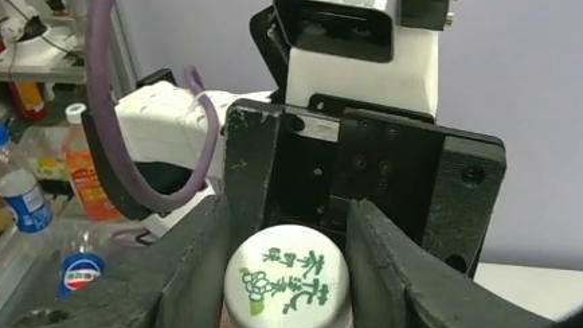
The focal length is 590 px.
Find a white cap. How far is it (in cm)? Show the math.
Location: (288, 273)
Opposite edges: (225, 297), (345, 297)
Size in pixels = 345 - 225 = 120 px
Real size ≈ 2.7 cm
Distance from the camera = focal length · real size / size in pixels = 590 · 2.7 / 120 = 13.3 cm
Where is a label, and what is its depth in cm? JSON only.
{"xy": [31, 213], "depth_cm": 85.5}
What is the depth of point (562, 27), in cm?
61.2
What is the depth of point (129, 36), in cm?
73.0
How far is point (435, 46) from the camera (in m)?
0.211
